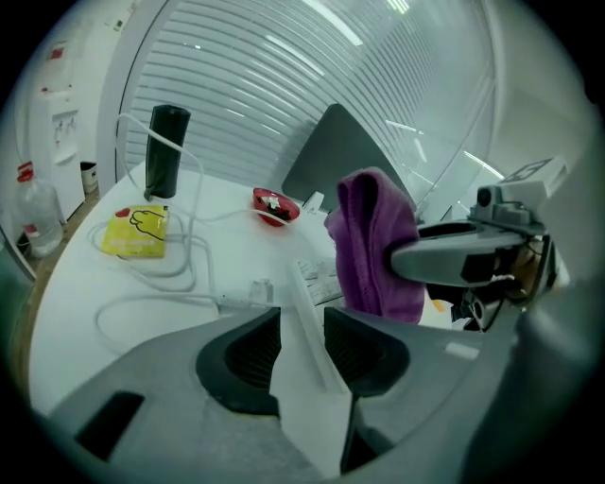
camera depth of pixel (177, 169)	14.3 cm
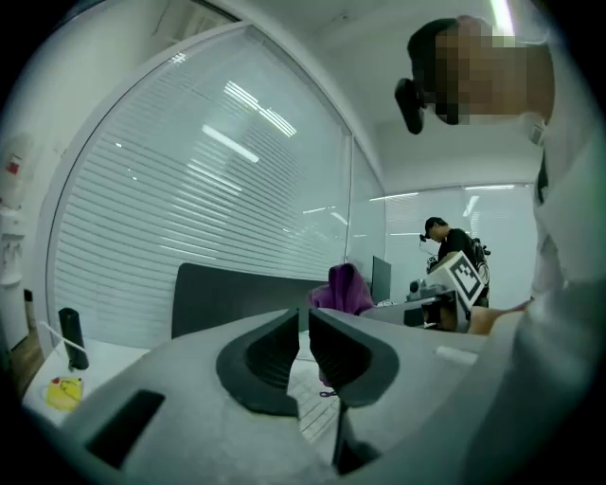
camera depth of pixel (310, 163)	72.8 cm
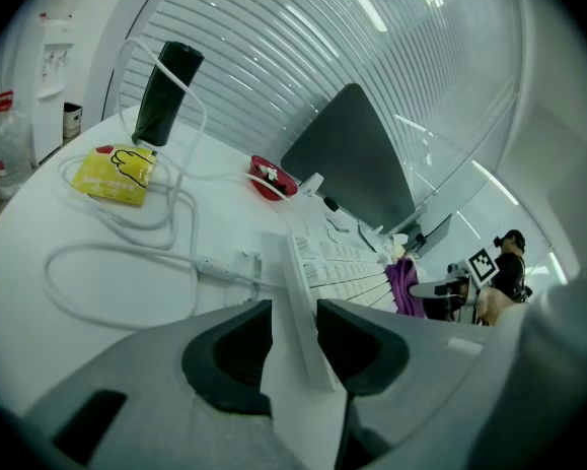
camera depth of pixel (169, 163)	13.6 cm
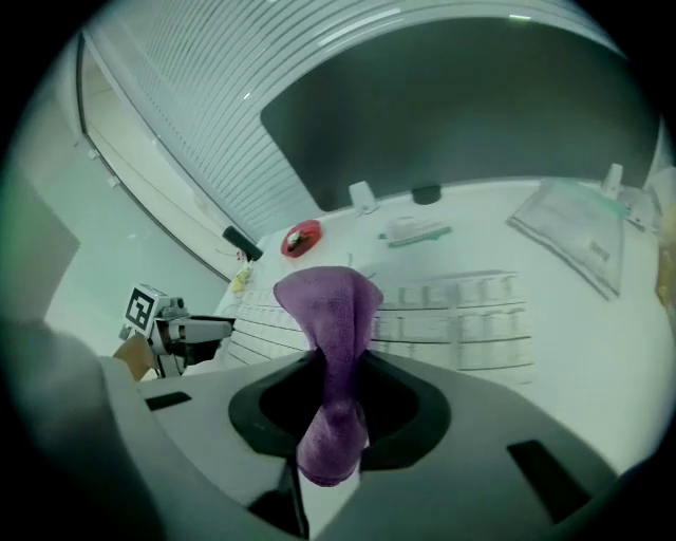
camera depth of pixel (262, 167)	34.7 cm
